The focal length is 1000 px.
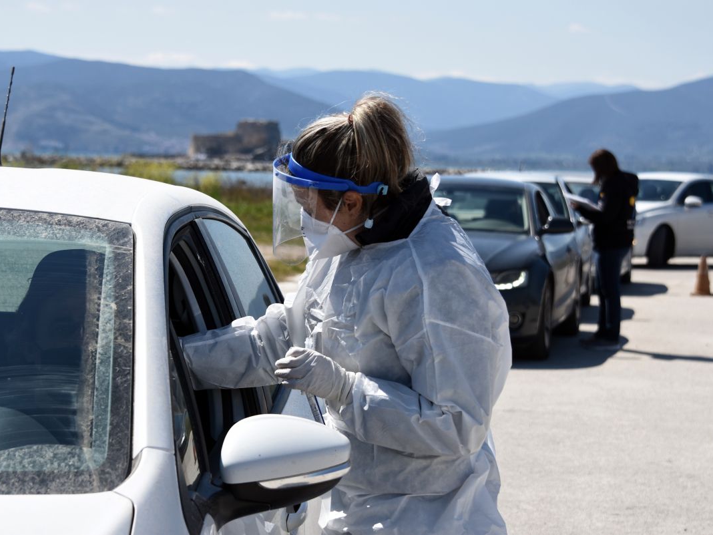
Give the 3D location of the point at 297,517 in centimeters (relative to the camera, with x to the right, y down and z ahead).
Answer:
(-15, 65, 261)

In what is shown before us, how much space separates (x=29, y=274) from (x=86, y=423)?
1.64 ft

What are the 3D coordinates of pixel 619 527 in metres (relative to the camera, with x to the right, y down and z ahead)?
(1.42, 1.40, 5.41)

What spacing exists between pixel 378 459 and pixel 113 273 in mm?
804

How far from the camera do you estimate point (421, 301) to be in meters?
2.38

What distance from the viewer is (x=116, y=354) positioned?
2.02 metres

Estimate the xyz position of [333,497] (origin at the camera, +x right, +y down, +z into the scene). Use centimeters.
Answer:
(-6, 60, 261)

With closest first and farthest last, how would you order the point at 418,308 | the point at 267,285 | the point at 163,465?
the point at 163,465, the point at 418,308, the point at 267,285

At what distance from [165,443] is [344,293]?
0.77 metres

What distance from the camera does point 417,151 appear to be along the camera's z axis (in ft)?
8.94

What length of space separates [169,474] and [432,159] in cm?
142

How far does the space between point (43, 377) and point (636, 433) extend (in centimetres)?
612

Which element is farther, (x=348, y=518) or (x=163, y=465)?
(x=348, y=518)

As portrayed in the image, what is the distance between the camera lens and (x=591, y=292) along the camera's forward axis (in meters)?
15.9

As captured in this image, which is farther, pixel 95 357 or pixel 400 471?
pixel 400 471

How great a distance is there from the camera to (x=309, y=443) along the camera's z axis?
1.98m

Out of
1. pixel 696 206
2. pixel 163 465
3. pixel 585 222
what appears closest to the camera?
pixel 163 465

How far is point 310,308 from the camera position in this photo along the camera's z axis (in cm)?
266

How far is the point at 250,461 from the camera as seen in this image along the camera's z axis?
190 cm

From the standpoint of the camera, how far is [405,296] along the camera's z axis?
239 cm

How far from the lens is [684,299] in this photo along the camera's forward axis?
15905 millimetres

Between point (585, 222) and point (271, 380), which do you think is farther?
point (585, 222)

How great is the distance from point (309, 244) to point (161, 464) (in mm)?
947
